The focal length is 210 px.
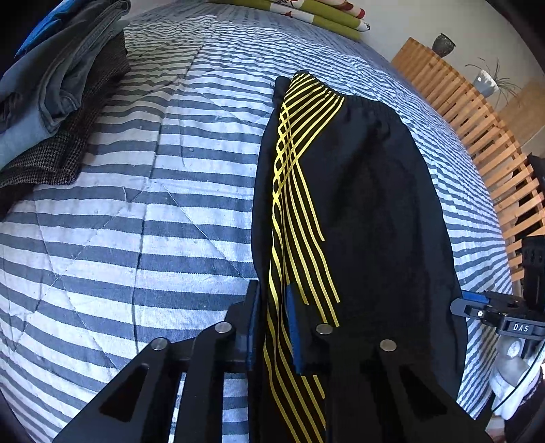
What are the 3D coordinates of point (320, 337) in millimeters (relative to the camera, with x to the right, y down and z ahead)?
(18, 40, 71)

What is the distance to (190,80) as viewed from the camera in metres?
0.203

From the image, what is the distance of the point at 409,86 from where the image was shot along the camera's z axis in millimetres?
675

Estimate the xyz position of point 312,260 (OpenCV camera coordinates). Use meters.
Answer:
(0.030, 0.022, 0.158)

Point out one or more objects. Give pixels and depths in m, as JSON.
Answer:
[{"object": "striped bedspread", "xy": [136, 204], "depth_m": 0.136}]

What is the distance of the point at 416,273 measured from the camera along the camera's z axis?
0.626ft

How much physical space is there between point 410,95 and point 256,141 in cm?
73.0

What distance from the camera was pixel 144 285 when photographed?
12.0 cm

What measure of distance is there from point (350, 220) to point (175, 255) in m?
0.150

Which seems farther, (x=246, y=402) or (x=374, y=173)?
(x=374, y=173)

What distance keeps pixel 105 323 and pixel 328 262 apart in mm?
177

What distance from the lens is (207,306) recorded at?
12.9cm

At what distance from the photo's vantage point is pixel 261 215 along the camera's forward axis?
0.154 meters

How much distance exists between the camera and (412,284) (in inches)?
7.21

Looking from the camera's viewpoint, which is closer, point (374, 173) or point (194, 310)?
point (194, 310)

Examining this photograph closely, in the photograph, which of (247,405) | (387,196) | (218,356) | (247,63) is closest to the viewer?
(218,356)

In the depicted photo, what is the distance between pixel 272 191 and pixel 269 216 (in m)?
0.022

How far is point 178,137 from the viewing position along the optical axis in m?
0.168
